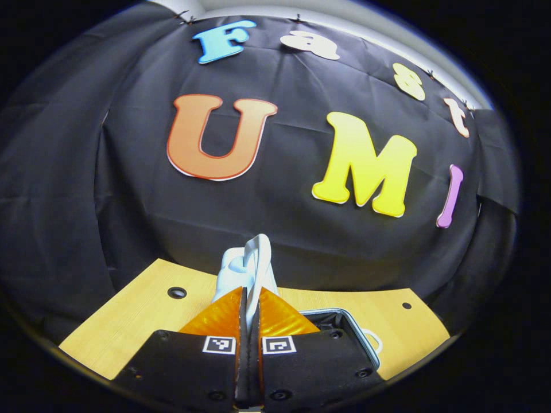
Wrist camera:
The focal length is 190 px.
Depth difference? the spot at (364, 222) vs. the spot at (243, 334). Reply in plain English. Answer: It's 40.8 centimetres farther away.
Checking: how far is the spot at (342, 198) from my camera right now? Reply in plain English. Answer: Around 46.4 centimetres.
Which is at a greater distance from the camera, the spot at (150, 304) or the spot at (205, 83)? Reply in plain English. Answer: The spot at (205, 83).
How far back from the lens is the spot at (376, 175)? Reply in plain English. Answer: Somewhere near 45.6 centimetres.
What depth does the camera see the spot at (171, 275) at? Reply in plain English. Answer: Roughly 43.3 centimetres from the viewpoint.
How far apart, point to point, are the spot at (342, 198) and the spot at (205, 83)? Reply in plain English. Answer: Just about 55.0 centimetres.
